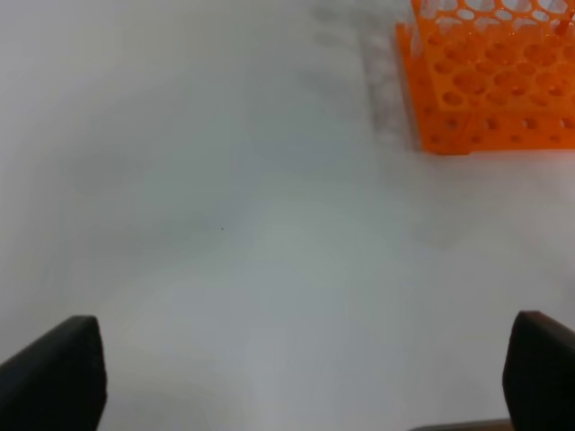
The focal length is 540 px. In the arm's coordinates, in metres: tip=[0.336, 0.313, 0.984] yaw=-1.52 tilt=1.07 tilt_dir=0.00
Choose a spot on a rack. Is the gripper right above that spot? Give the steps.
Rack: at (485, 90)
Going straight down, the gripper lands: below the picture
Offset right in the picture ~ 0.161 m
Offset up in the picture ~ 0.285 m
Picture right, in the arm's axes = (cos(yaw), sin(yaw)) = (cos(-1.52), sin(-1.52)) = (0.051, -0.999)
Picture up, in the arm's axes = (-sin(yaw), cos(yaw)) = (0.999, 0.051)
Move = offset right * picture right + offset up * picture up = 0.161 * (0.051, -0.999) + 0.285 * (0.999, 0.051) = (0.293, -0.146) m
Goal = tip + move = (0.336, 0.313) + (0.293, -0.146) = (0.629, 0.167) m
Length of the move = sqrt(0.293**2 + (-0.146)**2) = 0.327 m
Lined up (within 0.02 m)? 0.327 >= 0.02, so no
